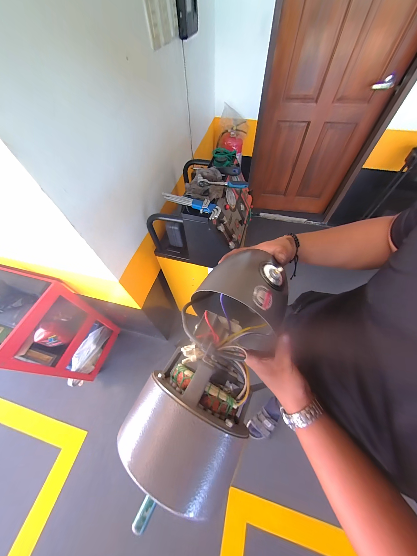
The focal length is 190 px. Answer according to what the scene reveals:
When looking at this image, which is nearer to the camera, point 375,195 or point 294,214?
point 375,195

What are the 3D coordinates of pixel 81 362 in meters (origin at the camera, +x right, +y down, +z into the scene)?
(-0.740, 0.488, 1.099)

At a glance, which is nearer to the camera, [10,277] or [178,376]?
[178,376]

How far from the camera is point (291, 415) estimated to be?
0.30 metres

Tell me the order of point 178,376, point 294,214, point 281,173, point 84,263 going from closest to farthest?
point 178,376
point 84,263
point 281,173
point 294,214

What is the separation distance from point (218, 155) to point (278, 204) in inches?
51.80

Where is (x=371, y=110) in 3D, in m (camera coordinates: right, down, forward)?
(1.052, -1.081, 1.225)

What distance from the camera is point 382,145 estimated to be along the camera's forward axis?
4.020 feet

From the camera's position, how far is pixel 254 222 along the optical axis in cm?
198.1

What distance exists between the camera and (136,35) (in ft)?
1.86

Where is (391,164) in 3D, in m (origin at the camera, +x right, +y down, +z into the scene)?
(1.267, -0.780, 1.308)

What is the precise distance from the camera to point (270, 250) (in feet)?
1.19

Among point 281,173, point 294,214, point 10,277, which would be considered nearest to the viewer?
point 10,277

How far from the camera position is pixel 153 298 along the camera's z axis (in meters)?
1.34

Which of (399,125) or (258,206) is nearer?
(399,125)

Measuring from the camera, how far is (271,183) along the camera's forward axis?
1.77m

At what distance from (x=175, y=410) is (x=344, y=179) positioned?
2174mm

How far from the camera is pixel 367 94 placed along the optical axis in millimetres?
1148

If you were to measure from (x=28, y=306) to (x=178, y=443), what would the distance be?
887 mm

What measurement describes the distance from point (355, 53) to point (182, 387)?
218.3 cm

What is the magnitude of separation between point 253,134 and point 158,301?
4.586ft

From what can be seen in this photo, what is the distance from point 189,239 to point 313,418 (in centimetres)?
59.1

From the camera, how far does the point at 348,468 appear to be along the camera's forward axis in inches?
10.58
